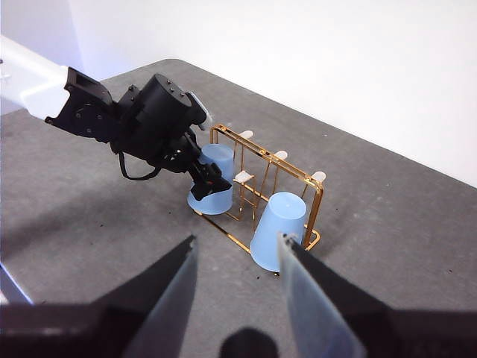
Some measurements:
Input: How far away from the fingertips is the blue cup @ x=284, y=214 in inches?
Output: 13.5 inches
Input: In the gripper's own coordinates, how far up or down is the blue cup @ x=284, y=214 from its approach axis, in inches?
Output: down 5.7 inches
